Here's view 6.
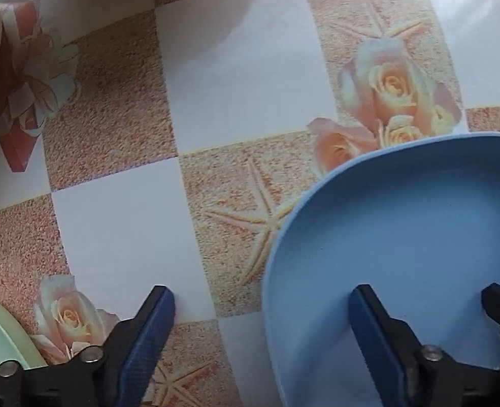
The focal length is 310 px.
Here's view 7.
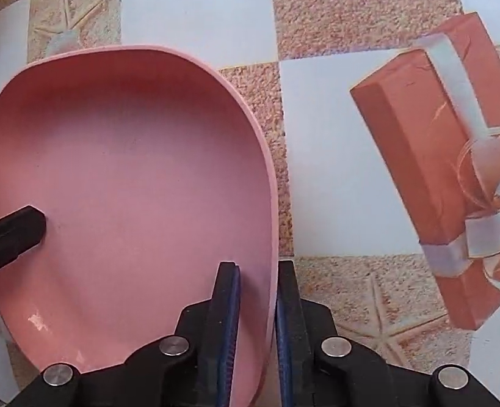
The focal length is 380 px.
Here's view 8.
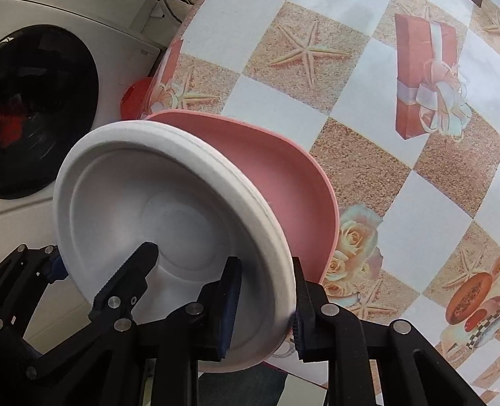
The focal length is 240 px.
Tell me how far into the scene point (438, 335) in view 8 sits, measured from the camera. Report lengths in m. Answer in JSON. {"result_m": 0.127}
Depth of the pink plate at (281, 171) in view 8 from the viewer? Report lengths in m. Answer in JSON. {"result_m": 0.114}
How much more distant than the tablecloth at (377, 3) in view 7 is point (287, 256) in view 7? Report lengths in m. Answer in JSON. {"result_m": 0.030}
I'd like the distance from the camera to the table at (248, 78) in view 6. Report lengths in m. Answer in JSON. {"result_m": 0.103}
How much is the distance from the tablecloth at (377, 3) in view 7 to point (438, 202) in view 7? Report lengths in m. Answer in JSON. {"result_m": 0.087}
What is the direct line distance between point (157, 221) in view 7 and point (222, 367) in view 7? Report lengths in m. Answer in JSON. {"result_m": 0.092}
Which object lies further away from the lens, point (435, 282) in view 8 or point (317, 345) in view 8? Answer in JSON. {"result": "point (435, 282) in view 8"}
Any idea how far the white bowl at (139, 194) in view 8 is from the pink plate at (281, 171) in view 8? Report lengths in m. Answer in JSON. {"result_m": 0.080}
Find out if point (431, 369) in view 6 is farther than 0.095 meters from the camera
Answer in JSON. {"result": false}
